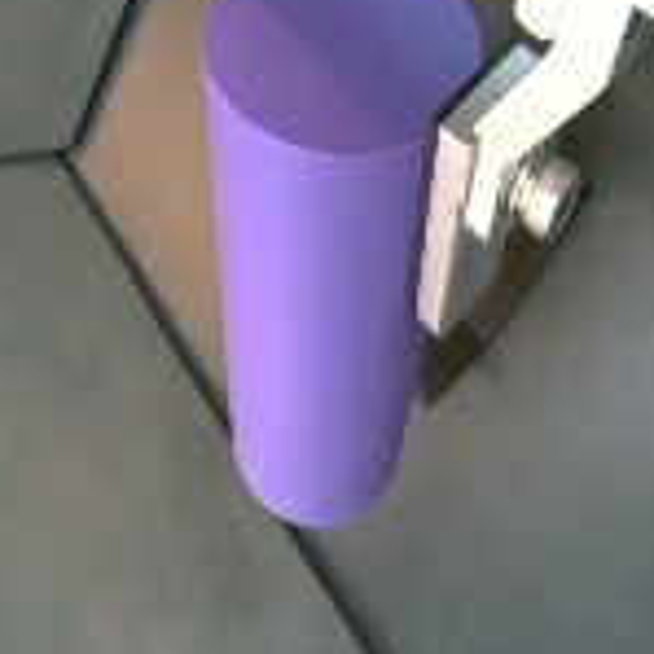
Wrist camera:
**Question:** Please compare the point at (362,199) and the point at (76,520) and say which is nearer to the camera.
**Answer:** the point at (362,199)

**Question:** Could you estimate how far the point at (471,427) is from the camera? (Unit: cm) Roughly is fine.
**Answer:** ~36 cm

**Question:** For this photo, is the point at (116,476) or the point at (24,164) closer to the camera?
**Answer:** the point at (116,476)

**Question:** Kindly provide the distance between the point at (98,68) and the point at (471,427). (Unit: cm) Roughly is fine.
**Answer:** ~31 cm

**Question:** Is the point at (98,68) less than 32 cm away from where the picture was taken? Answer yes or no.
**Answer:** no

